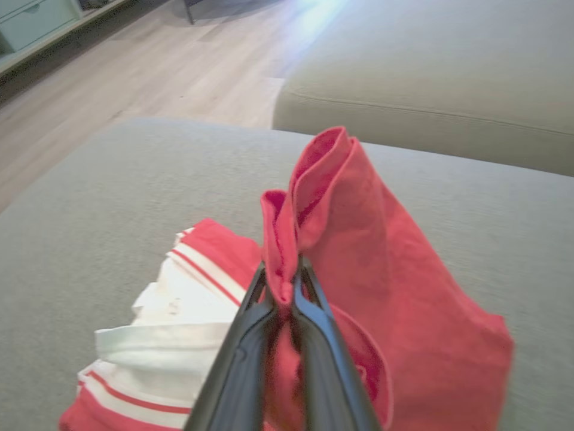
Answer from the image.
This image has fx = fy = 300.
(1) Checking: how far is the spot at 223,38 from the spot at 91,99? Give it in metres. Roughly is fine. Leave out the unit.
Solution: 0.76
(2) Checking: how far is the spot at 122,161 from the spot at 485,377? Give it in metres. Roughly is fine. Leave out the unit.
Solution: 0.45
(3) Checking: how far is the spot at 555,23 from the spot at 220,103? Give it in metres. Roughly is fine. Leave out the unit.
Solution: 1.04
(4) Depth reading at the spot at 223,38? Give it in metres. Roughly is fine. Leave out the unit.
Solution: 1.66
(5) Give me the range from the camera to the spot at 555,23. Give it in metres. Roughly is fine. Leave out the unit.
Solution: 0.53
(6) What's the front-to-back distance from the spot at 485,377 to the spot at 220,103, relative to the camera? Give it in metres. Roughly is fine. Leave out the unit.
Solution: 1.09
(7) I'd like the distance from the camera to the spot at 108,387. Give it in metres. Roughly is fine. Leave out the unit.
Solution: 0.18
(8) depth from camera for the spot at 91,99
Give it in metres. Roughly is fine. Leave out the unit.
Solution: 1.45
